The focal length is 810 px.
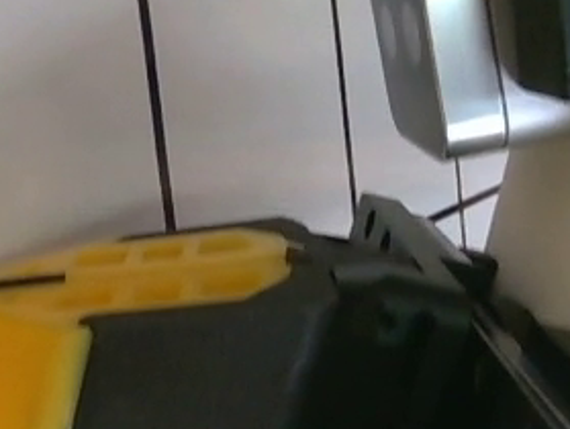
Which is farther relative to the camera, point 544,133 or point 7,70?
point 7,70

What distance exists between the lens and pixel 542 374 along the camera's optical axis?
12.2 cm

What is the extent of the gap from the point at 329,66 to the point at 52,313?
17.2 cm

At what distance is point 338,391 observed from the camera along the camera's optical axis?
12.8cm

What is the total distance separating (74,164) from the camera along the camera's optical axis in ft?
0.577

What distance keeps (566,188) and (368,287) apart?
0.118ft

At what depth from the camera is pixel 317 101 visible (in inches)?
10.60

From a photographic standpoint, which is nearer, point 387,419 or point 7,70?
point 387,419

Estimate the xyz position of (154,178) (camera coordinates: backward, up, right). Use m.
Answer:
(-0.199, 0.009, -0.033)

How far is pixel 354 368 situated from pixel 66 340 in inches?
1.74

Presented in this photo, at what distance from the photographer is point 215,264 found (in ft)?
0.469

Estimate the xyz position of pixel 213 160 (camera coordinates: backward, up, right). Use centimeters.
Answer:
(-22.0, 1.5, -2.0)

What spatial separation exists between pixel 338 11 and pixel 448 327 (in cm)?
17.6

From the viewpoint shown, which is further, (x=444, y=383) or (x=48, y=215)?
(x=48, y=215)

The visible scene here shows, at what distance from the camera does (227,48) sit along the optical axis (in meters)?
0.227

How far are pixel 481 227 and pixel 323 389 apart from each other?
283 millimetres

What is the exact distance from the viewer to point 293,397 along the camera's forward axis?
0.404 ft

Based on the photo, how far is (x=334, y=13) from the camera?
28.0 centimetres

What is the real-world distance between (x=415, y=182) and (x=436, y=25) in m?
0.218

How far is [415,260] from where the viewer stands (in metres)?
0.150

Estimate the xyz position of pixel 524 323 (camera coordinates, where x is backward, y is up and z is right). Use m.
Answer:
(-0.138, -0.017, 0.038)
